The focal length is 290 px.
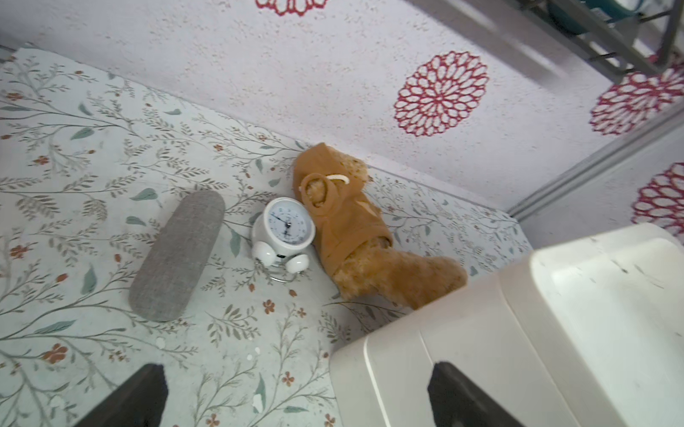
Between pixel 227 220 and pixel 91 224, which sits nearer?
pixel 91 224

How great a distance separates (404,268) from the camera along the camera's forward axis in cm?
37.8

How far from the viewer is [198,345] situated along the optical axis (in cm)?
28.3

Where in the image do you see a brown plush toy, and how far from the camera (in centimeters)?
(353, 227), 39.4 centimeters

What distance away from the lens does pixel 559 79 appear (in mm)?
580

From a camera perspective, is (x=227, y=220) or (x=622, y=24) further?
(x=622, y=24)

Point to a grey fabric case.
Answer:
[177,253]

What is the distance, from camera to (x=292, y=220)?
381 millimetres

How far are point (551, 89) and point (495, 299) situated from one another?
0.55m

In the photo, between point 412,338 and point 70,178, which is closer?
point 412,338

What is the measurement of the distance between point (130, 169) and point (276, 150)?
23.2 cm

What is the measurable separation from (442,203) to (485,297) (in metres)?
0.47

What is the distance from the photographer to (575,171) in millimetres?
773

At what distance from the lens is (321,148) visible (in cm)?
40.2

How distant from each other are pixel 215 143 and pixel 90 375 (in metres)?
0.33

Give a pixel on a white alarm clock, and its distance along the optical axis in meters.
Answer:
(285, 231), 0.367 meters

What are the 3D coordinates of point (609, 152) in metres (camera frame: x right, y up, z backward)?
(0.595, 0.129, -0.735)

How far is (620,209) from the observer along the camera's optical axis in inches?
28.69

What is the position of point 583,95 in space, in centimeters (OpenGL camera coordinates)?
(45.6, 21.2, -61.6)

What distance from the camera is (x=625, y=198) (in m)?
0.73
